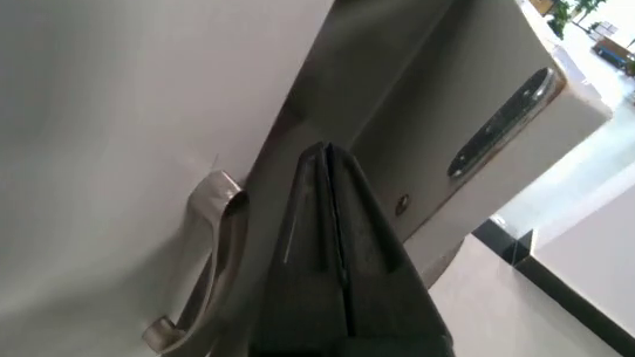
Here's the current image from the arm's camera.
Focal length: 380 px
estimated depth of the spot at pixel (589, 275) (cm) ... 134
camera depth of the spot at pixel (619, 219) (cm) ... 125
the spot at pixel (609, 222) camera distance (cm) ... 127
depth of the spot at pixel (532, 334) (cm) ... 127
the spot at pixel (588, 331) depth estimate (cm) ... 137
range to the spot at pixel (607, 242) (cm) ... 128
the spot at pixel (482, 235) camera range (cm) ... 153
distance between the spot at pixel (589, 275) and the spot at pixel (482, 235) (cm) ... 36
